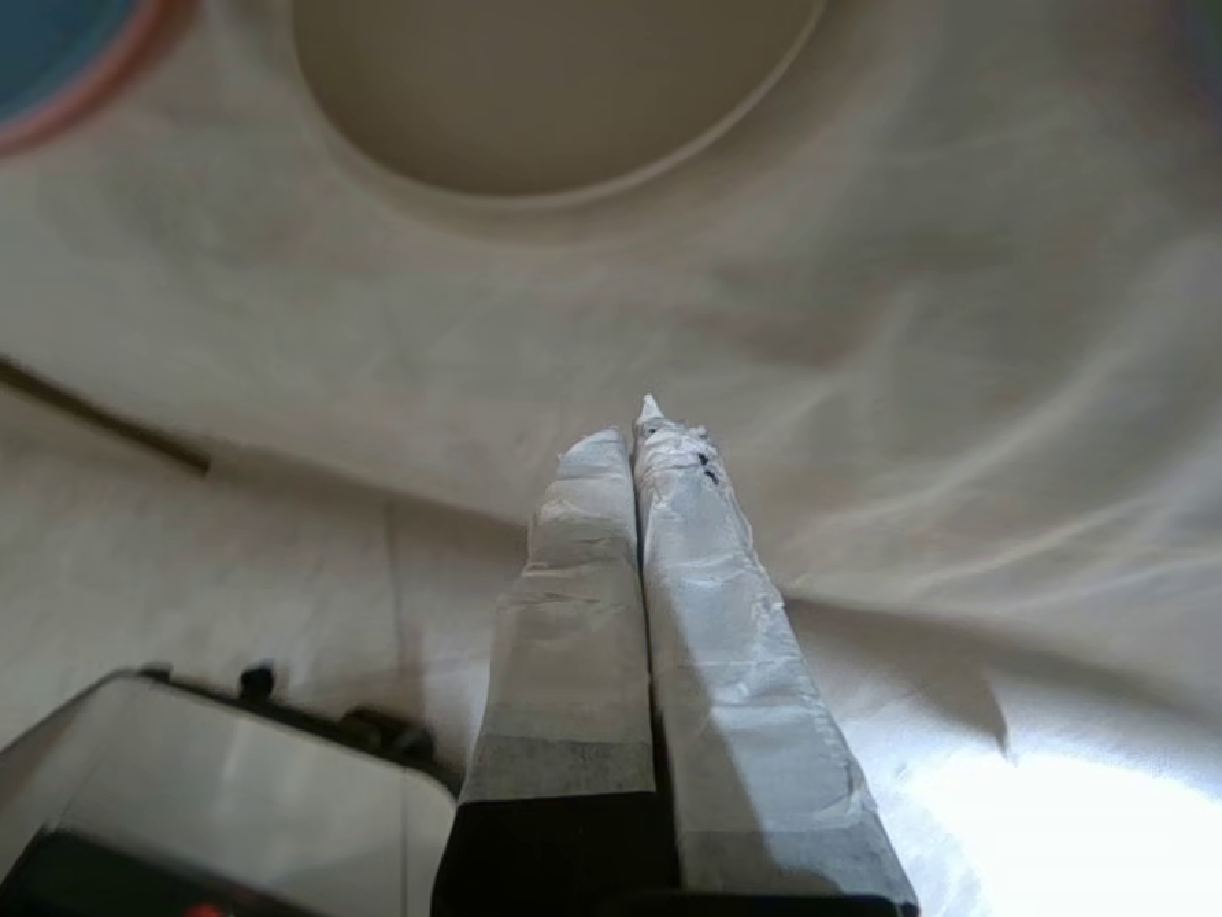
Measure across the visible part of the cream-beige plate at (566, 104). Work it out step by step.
True size ≈ 15.5 cm
Endpoints: (317, 104), (755, 104)
Apparent size = 755 − 317 = 438 px
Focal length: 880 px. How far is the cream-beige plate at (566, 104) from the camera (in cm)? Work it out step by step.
Distance = focal length × true size ÷ apparent size = 880 × 15.5 ÷ 438 = 31.1 cm
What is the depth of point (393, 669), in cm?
77.5
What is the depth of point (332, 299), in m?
0.33
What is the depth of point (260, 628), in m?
0.83
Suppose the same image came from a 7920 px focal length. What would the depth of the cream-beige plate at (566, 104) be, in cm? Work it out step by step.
Distance = focal length × true size ÷ apparent size = 7920 × 15.5 ÷ 438 = 280.3 cm
